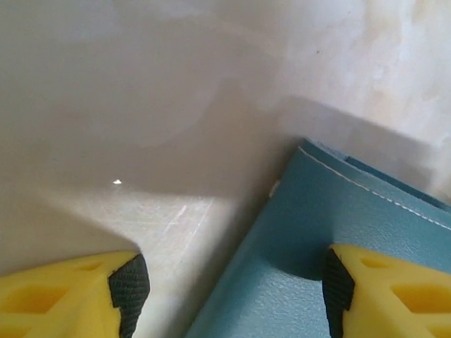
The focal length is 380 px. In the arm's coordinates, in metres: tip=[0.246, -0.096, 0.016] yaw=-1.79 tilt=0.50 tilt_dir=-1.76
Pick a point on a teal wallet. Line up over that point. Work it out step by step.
Teal wallet: at (331, 199)
Spot straight below the gripper: (215, 242)
Gap right in the image ~ 0.024 m
Gap up in the image ~ 0.016 m
Image right, in the arm's axes = (cos(yaw), sin(yaw)) = (cos(-1.79), sin(-1.79)) = (-0.217, -0.976)
Image up, in the arm's axes = (-sin(yaw), cos(yaw)) = (0.976, -0.217)
Move = gap right * image right + gap up * image up = 0.024 * (-0.217, -0.976) + 0.016 * (0.976, -0.217) = (0.010, -0.027) m
New position = tip + move = (0.246, -0.096) + (0.010, -0.027) = (0.256, -0.123) m
Length of the move = sqrt(0.010**2 + (-0.027)**2) = 0.029 m
Lined up before moving (within 0.02 m)? 0.029 >= 0.02, so no
